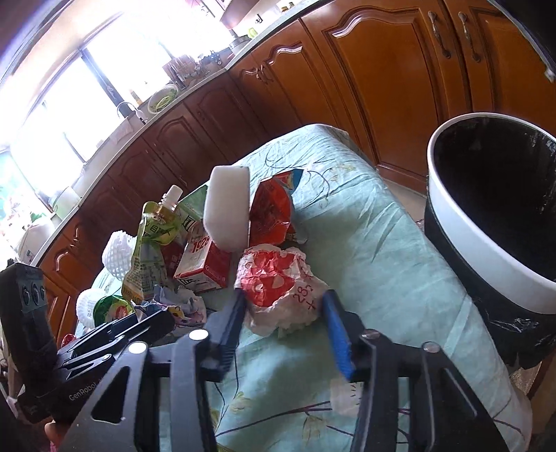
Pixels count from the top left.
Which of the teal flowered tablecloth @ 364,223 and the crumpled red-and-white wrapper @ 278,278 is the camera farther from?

the teal flowered tablecloth

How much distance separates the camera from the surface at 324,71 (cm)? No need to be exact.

~55 centimeters

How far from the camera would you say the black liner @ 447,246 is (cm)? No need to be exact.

~11 centimeters

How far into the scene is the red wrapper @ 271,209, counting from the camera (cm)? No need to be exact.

~16 centimeters

